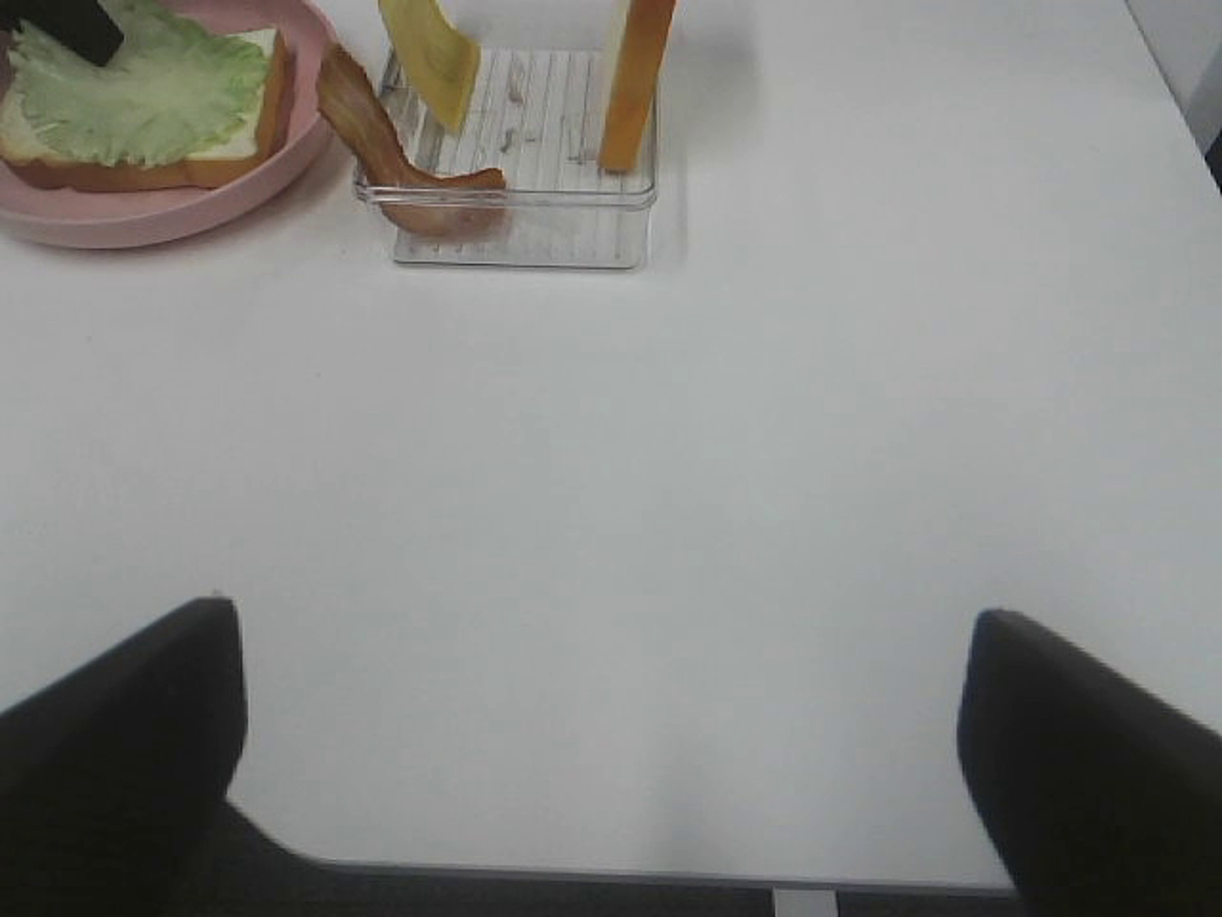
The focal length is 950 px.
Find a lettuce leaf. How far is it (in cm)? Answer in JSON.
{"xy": [176, 90], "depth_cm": 47.7}
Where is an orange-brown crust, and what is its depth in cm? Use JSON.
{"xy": [193, 172], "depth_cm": 46.5}
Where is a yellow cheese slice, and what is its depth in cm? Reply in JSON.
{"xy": [440, 58], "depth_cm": 49.8}
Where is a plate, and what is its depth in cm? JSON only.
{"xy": [65, 218], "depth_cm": 43.1}
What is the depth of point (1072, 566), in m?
0.358
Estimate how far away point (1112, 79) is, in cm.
52.2
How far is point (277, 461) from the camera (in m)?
0.388
